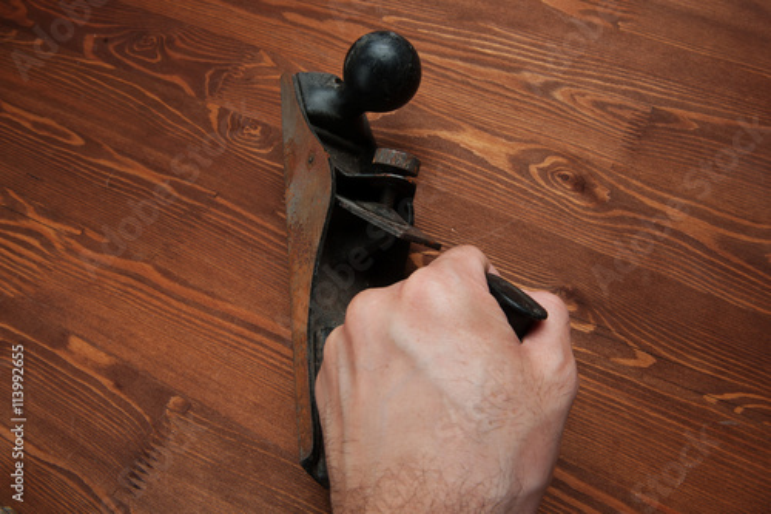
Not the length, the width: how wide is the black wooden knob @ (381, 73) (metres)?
I'd say 0.039 m.
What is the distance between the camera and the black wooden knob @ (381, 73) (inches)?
Estimated at 14.0 in.
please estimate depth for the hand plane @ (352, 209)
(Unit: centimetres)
Close to 34.3 cm.
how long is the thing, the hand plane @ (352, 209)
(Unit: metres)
0.227 m.
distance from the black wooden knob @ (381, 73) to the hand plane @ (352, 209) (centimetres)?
Straight line: 7.1 cm.
